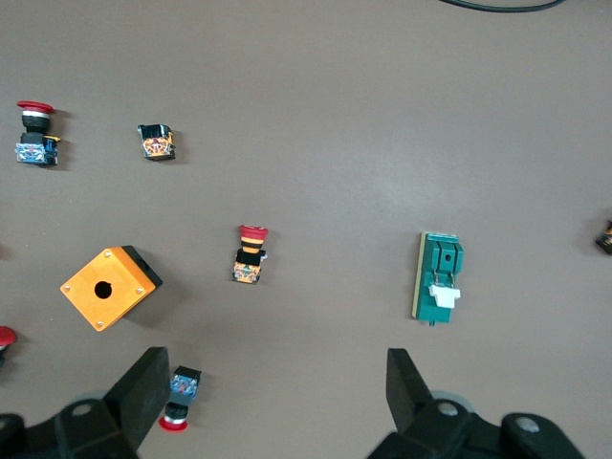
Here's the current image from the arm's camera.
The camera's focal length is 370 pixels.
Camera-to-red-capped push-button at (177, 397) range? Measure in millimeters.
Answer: 490 millimetres
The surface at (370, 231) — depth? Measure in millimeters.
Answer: 517 millimetres
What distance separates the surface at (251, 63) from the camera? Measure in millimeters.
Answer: 502 millimetres
